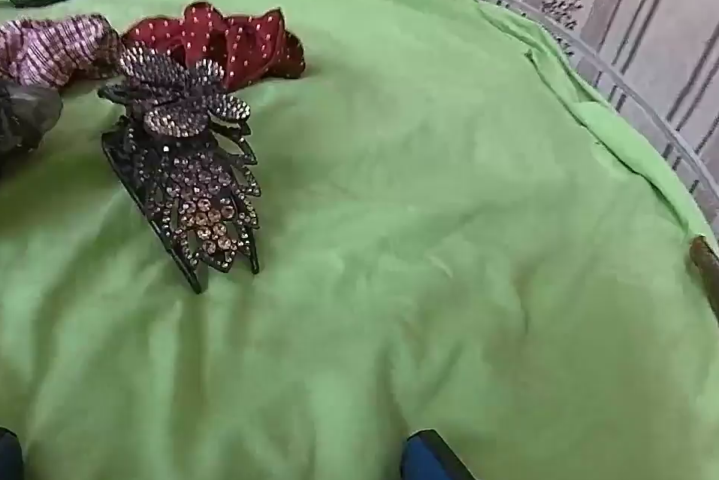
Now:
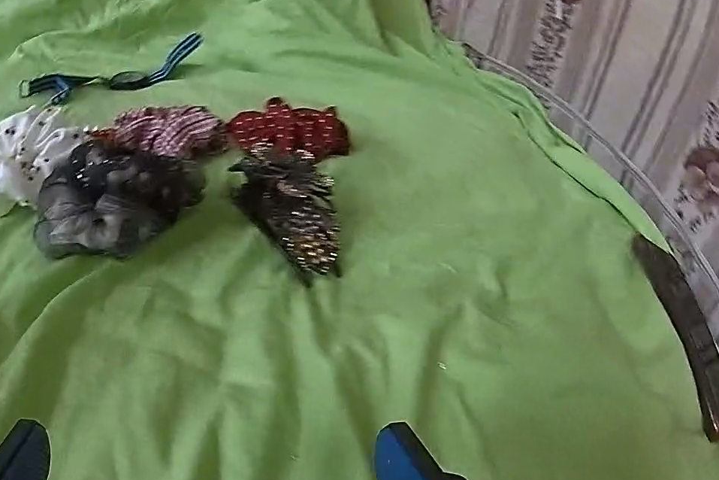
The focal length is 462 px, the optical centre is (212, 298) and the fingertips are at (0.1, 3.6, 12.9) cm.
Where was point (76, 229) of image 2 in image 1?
out of view
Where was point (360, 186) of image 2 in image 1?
[311, 127]
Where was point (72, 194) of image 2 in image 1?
out of view
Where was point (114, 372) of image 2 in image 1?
out of view
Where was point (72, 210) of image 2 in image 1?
out of view
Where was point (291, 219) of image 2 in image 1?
[172, 175]
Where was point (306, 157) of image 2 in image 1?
[212, 72]
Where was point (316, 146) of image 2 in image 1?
[244, 62]
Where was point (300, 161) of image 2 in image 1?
[200, 78]
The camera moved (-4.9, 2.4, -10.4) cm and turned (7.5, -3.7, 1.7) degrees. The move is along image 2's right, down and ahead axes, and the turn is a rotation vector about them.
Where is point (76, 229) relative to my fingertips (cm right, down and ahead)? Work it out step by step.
In image 1: out of view, so can't triangulate
Depth by eye ≈ 24.9 cm
Right of the camera ≈ -7.6 cm
Down from the camera ≈ -3.9 cm
From the fingertips = (right, down, depth) − fingertips = (-7.6, -3.9, 24.9) − (0.1, 3.6, 12.9) = (-7.7, -7.5, 12.0) cm
Between the fingers? no
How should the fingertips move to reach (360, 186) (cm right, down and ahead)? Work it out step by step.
In image 1: (311, 127)
Lens distortion: too large to triangulate
Depth by eye ≈ 31.0 cm
Right of the camera ≈ 10.5 cm
Down from the camera ≈ -7.9 cm
From the fingertips = (right, down, depth) − fingertips = (10.5, -7.9, 31.0) − (0.1, 3.6, 12.9) = (10.4, -11.5, 18.1) cm
Between the fingers? no
